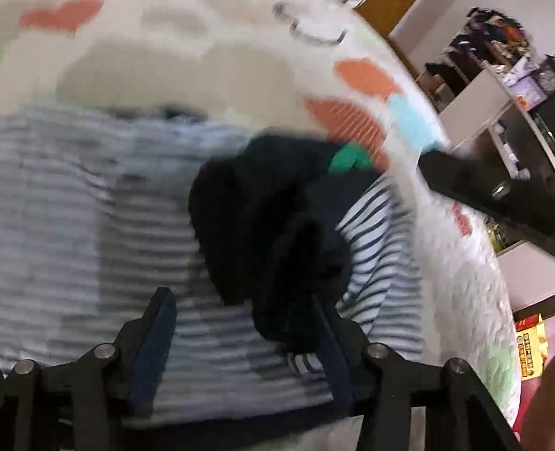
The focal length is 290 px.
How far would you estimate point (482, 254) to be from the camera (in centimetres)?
28.3

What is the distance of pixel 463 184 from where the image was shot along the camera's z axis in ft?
0.334

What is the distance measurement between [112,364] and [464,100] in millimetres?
1782

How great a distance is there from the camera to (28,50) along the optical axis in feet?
0.425

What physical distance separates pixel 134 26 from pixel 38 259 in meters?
0.216

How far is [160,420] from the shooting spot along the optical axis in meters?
0.087

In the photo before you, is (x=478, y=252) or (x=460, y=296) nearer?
(x=460, y=296)

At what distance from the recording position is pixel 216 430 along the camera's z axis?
0.095 metres

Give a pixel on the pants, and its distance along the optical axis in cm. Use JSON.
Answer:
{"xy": [66, 233], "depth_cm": 10.2}

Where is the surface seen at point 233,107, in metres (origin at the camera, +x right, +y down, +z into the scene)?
(-0.030, -0.083, 0.189)

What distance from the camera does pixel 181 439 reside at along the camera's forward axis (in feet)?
0.284

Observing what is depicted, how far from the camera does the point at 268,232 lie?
116 millimetres

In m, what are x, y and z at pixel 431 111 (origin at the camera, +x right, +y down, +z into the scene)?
(0.237, -0.167, 0.367)

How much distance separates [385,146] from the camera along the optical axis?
0.255 m

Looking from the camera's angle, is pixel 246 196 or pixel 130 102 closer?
pixel 246 196

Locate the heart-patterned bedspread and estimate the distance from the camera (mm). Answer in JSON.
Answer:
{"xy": [197, 59], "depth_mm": 198}

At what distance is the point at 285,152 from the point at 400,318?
109 millimetres

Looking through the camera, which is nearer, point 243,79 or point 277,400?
point 277,400

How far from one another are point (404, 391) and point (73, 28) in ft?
1.020
